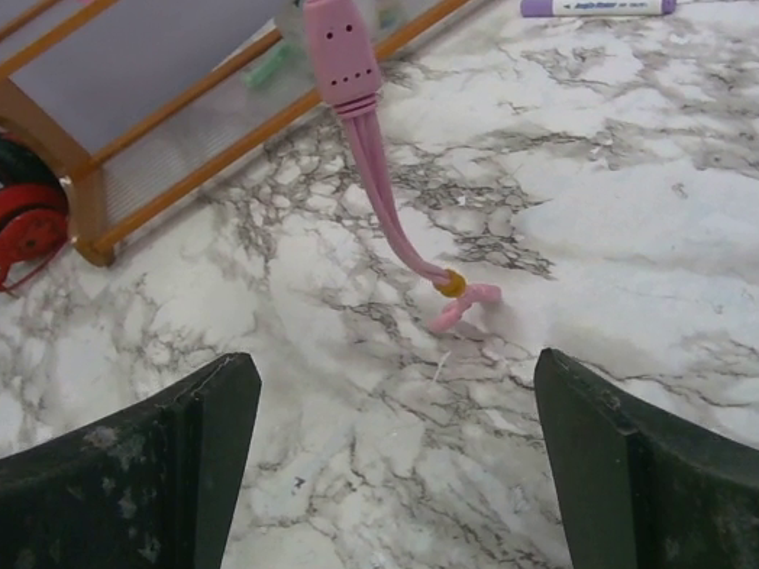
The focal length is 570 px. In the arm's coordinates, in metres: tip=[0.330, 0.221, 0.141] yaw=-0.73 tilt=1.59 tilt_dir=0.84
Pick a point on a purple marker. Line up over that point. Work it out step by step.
Purple marker: at (601, 5)
Where the gripper would land: (513, 521)
Offset right in the picture ≈ 0.116 m
Offset up in the picture ≈ 0.350 m
Picture right, in the arm's axes = (cos(yaw), sin(yaw)) = (cos(-0.73), sin(-0.73)) = (0.745, -0.667)
Picture up, in the arm's axes = (-sin(yaw), cos(yaw)) = (0.667, 0.745)
Move = offset right × picture right + offset up × picture up = 0.116 × (0.745, -0.667) + 0.350 × (0.667, 0.745) = (0.320, 0.183) m
Goal = tip + move = (0.330, 0.221) + (0.320, 0.183) = (0.650, 0.404) m
Distance to move = √(0.320² + 0.183²) = 0.369 m
Lined up already (within 0.02 m)? 0.369 ≥ 0.02, so no
